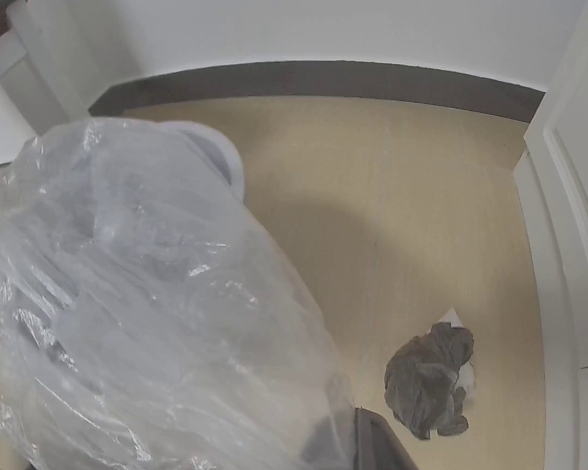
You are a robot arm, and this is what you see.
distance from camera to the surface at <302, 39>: 56.7 cm
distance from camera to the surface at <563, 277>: 25.5 cm
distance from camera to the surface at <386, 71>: 57.3 cm
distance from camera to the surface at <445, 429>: 21.0 cm
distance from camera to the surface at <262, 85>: 68.9 cm
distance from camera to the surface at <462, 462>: 22.9 cm
